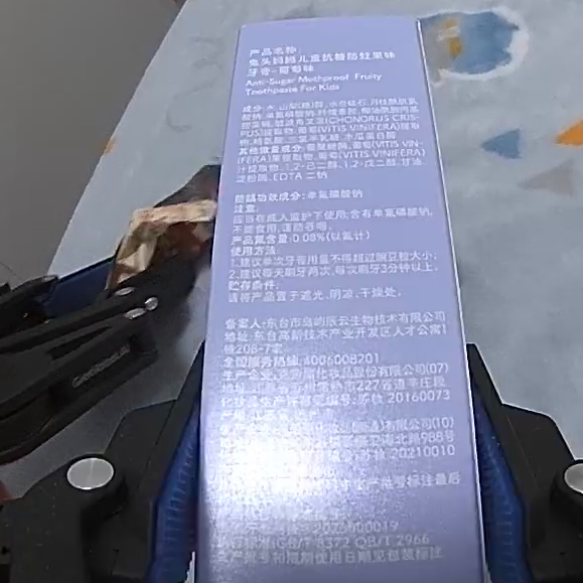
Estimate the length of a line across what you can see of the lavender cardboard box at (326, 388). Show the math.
True size ~ 4.2 cm
Edges: (203, 388), (469, 388)
Apparent size = 469 - 203 = 266 px
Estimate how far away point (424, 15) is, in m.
0.329
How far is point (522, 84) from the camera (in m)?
0.264
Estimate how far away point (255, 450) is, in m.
0.089
